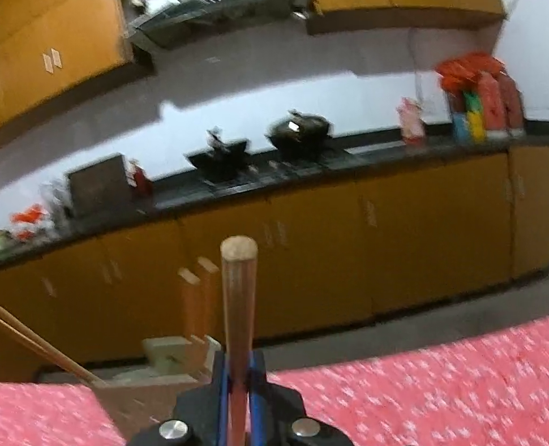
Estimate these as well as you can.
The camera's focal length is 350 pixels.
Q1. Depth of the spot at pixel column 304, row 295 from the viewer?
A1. About 149.5 cm.

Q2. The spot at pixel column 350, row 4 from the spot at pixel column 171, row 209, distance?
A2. About 126.3 cm.

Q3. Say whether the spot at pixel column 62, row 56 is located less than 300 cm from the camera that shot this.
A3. Yes.

